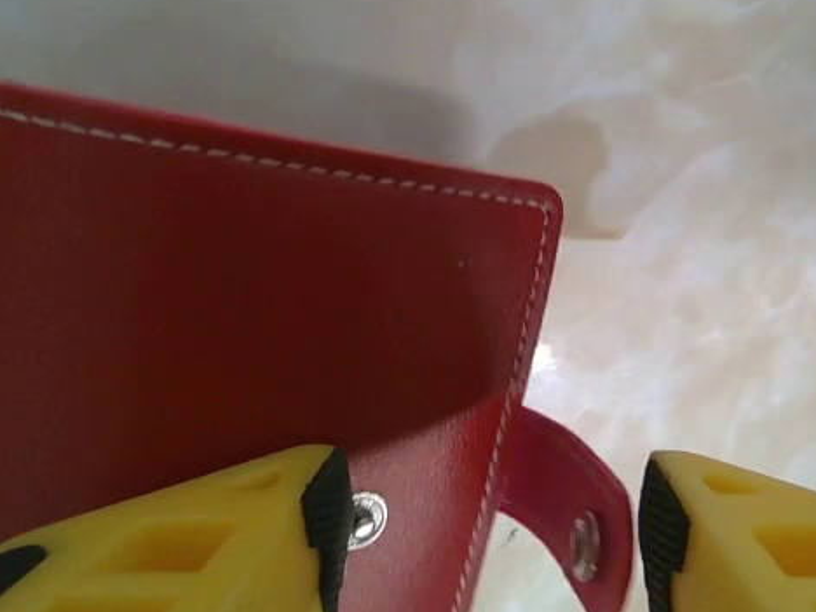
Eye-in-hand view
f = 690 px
- If this photo were mirrored left to right, would the wallet end up on the left half?
- no
- To touch the silver snap stud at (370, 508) and then the wallet, should the gripper travel to the left or right?
- left
